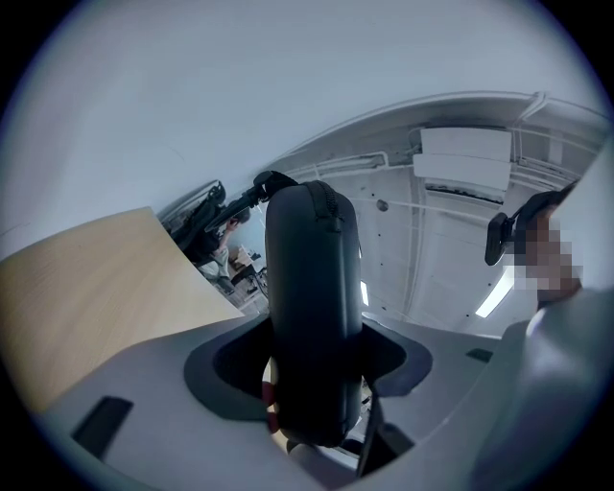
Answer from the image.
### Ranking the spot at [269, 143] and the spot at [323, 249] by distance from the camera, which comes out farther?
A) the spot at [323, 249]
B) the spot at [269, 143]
B

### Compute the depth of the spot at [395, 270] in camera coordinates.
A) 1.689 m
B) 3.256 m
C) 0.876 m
B

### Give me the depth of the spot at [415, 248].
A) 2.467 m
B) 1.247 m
A

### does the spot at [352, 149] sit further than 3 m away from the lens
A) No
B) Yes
A

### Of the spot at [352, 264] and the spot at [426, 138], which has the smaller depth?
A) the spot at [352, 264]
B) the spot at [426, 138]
A

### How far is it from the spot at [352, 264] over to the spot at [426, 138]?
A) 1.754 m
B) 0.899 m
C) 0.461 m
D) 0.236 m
A

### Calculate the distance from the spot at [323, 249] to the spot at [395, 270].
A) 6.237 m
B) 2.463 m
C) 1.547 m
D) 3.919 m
D

